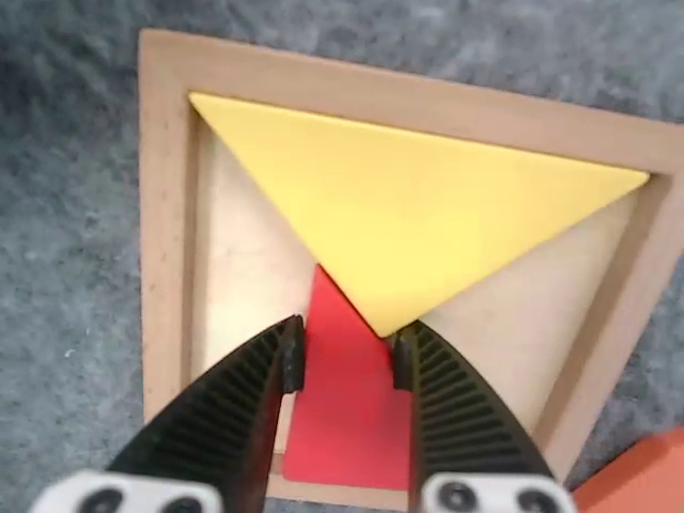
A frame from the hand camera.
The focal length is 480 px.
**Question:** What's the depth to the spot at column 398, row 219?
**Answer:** Approximately 11.0 centimeters.

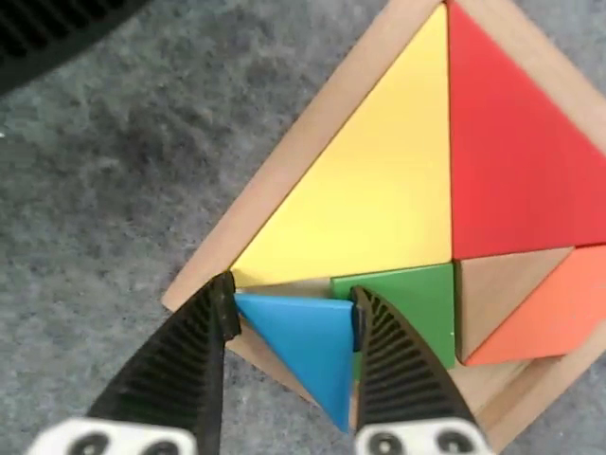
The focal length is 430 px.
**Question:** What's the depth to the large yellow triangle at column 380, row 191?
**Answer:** Approximately 12.1 centimeters.

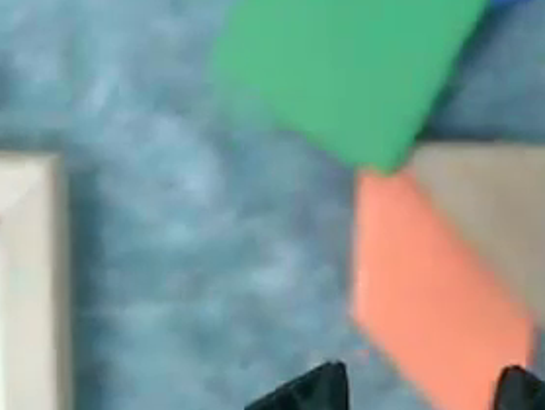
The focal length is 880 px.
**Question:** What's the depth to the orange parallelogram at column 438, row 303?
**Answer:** Approximately 16.2 centimeters.

